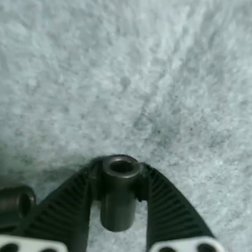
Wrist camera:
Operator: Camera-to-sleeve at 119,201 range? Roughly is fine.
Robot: ~104 millimetres
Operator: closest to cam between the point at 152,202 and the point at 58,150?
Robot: The point at 152,202
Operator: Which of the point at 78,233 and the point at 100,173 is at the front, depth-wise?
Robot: The point at 78,233
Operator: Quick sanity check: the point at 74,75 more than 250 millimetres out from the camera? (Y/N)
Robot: N
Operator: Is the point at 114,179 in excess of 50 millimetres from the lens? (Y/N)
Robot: Y
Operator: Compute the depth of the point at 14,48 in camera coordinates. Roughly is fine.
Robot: ~97 millimetres
